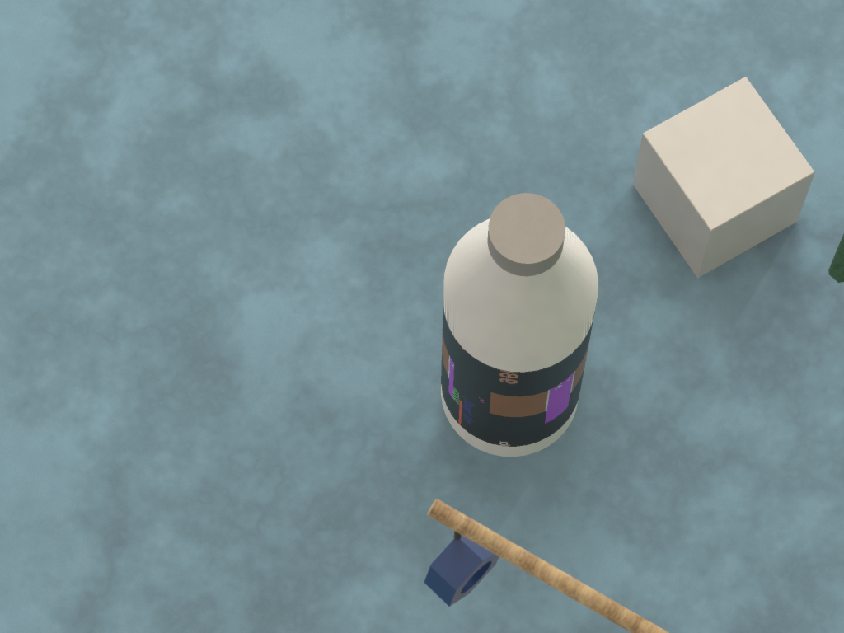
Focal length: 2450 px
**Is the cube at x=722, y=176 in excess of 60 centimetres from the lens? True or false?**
True

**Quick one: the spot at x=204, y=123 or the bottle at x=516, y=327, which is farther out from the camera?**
The spot at x=204, y=123

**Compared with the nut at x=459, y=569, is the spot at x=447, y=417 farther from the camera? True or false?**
True

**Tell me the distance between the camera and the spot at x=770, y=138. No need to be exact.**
Approximately 111 centimetres

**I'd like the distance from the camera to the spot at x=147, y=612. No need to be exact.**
Approximately 109 centimetres

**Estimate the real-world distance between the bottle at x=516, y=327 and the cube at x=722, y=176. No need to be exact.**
Approximately 17 centimetres

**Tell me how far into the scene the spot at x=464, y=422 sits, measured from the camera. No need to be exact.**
Approximately 110 centimetres

